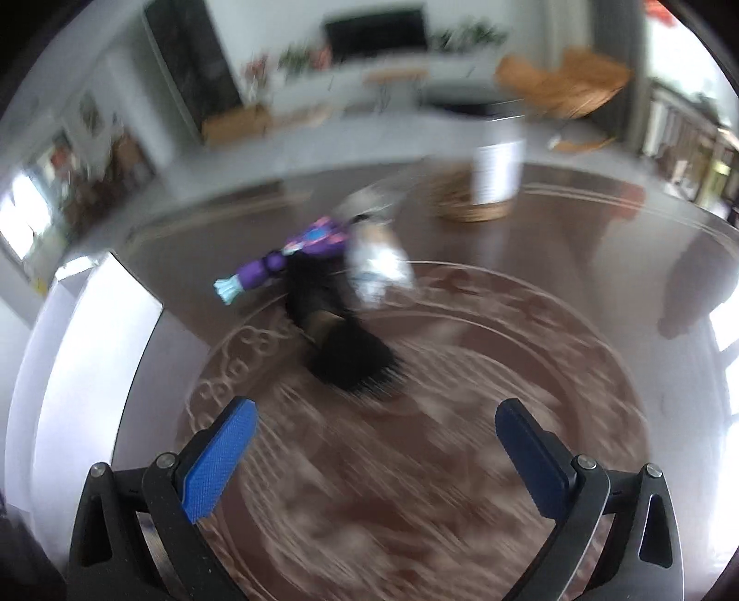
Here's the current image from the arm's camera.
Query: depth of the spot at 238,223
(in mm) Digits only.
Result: 266
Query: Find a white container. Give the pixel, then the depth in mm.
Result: 481,194, 177 mm
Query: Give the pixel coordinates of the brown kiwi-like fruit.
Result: No brown kiwi-like fruit in view
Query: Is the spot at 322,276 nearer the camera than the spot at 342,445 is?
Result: No
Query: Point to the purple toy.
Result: 326,243
